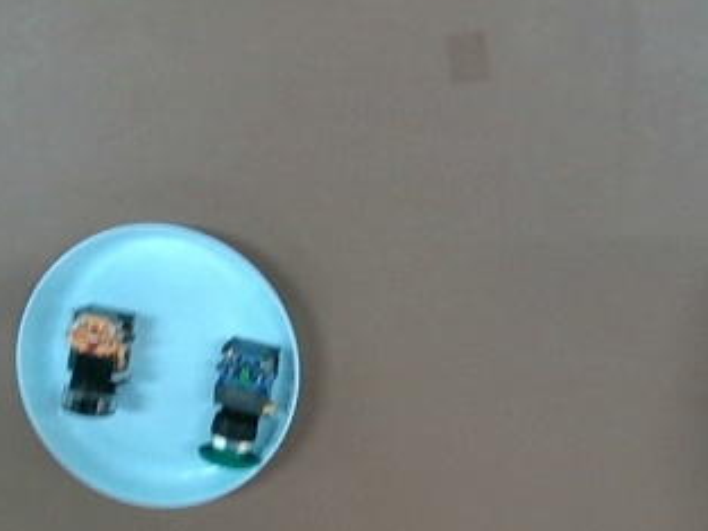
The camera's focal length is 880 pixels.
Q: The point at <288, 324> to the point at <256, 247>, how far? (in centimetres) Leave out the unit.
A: 5.5
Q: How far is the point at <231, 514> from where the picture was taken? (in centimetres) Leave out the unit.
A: 58.6
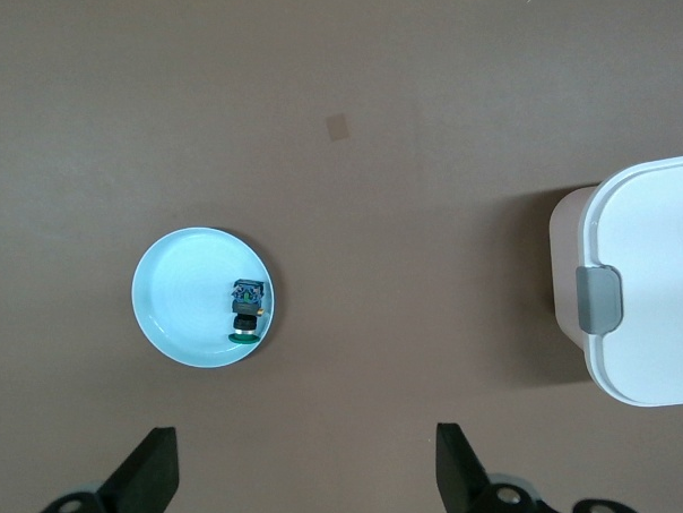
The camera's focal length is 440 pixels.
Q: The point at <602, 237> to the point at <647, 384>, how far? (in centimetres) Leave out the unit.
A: 15.2
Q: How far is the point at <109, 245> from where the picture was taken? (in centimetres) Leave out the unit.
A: 57.1
